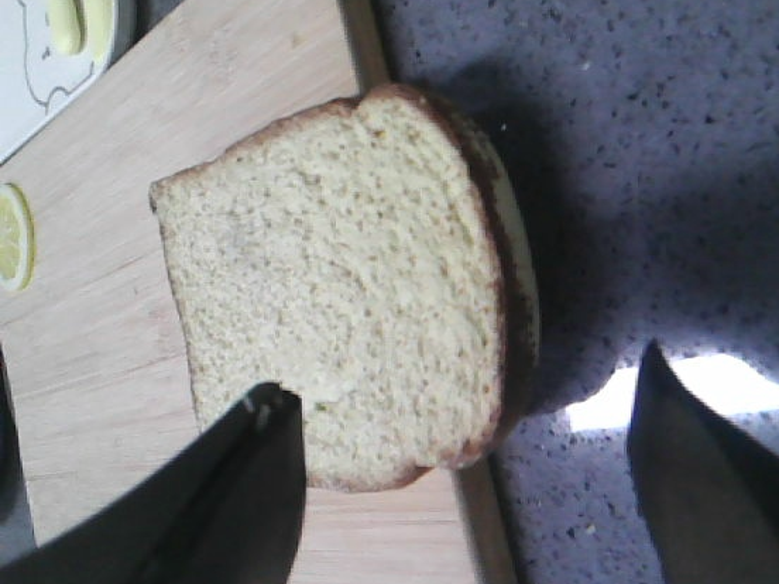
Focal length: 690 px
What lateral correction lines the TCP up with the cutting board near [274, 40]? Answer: Left 63 millimetres.
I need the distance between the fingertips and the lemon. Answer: Roughly 344 millimetres.
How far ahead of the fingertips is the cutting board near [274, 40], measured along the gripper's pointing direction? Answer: Roughly 147 millimetres.
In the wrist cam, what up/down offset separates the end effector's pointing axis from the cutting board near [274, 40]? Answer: Up 51 millimetres.
